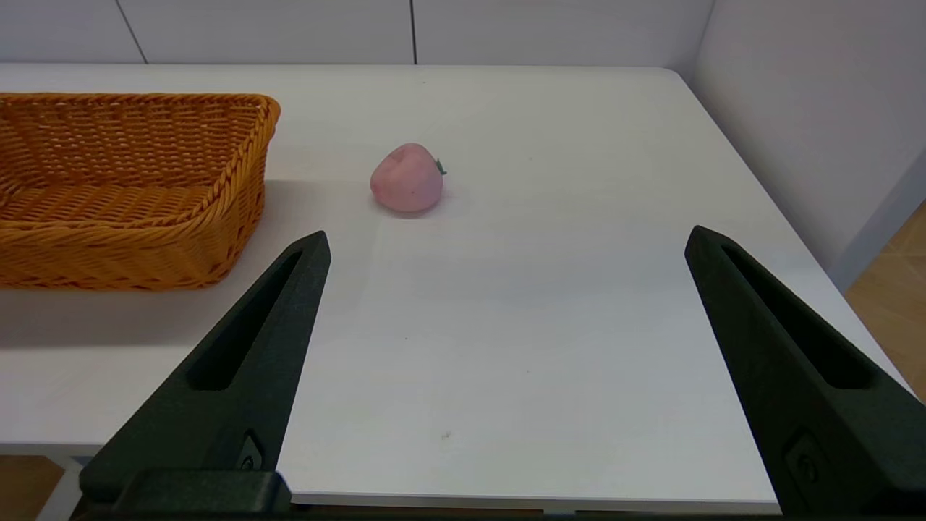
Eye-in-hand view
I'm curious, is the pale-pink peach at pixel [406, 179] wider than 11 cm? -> No.
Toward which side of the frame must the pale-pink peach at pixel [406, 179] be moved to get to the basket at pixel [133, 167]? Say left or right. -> Left.
